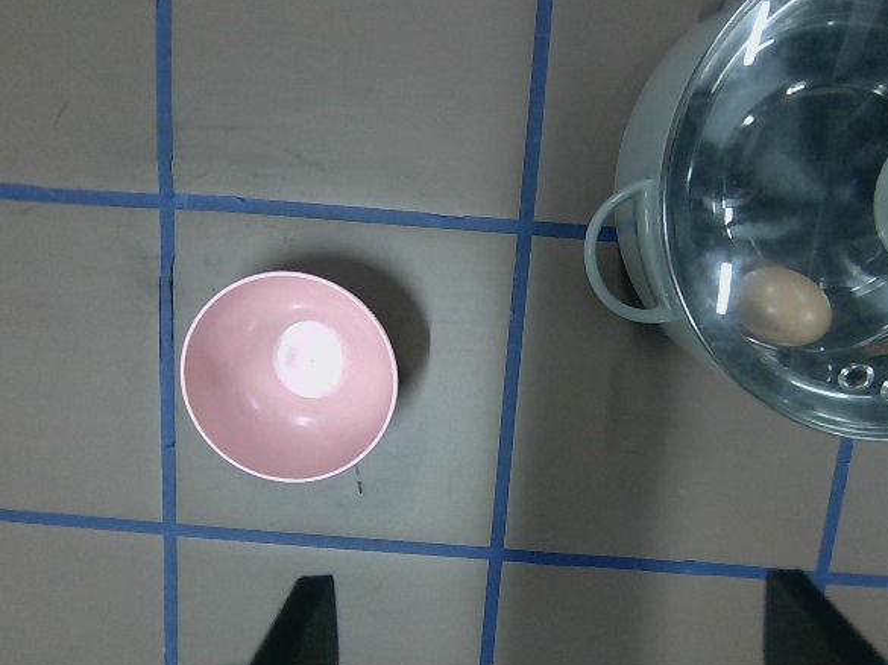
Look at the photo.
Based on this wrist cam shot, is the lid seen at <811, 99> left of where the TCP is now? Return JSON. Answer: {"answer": false}
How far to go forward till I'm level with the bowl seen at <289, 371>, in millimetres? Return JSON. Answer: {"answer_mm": 323}
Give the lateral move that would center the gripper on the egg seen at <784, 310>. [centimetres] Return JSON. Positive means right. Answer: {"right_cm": 15.5}
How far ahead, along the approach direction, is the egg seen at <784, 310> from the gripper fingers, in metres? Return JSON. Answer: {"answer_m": 0.246}
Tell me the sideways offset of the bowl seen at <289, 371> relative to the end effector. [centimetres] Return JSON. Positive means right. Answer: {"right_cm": -15.0}
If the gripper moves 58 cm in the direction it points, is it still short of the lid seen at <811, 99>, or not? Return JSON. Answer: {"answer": false}
